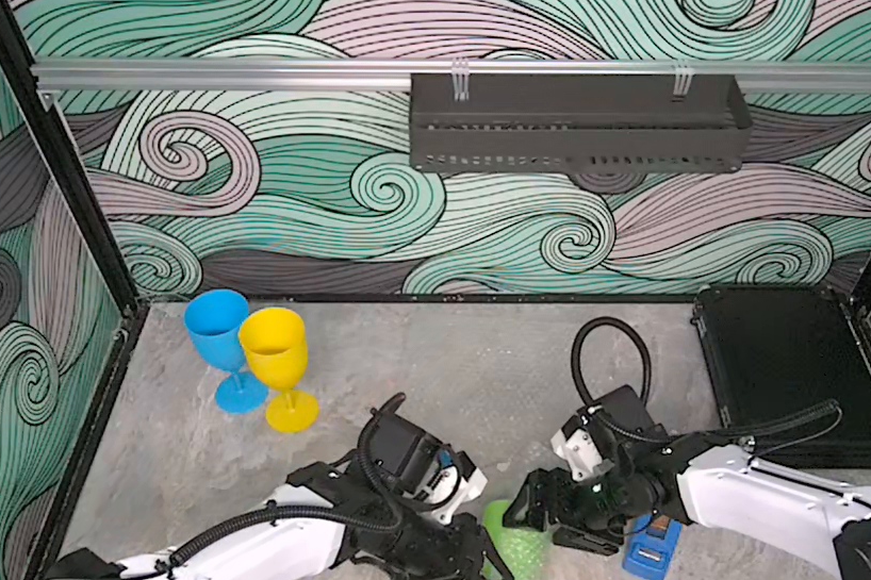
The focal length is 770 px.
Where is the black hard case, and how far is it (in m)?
(821, 400), 0.634 m
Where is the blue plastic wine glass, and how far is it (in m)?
(218, 317), 1.017 m
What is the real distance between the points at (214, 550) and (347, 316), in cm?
72.6
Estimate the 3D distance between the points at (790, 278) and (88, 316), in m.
1.109
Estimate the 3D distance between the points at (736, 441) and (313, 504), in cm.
62.1
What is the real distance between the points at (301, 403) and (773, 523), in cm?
69.6
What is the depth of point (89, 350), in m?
1.175
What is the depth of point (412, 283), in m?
1.266
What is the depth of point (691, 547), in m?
0.960
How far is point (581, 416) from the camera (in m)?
0.789
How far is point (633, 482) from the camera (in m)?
0.710
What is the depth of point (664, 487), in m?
0.689
